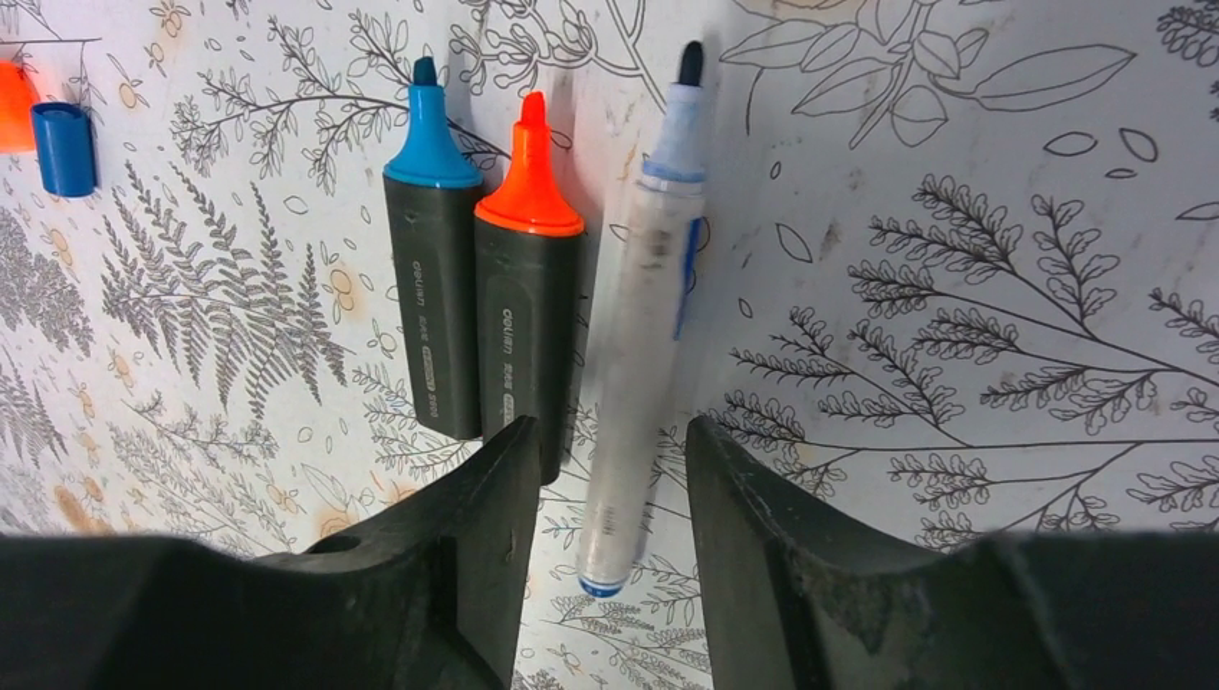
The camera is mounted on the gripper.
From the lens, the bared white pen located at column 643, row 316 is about 138 mm away.
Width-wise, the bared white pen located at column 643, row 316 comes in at 16 mm.
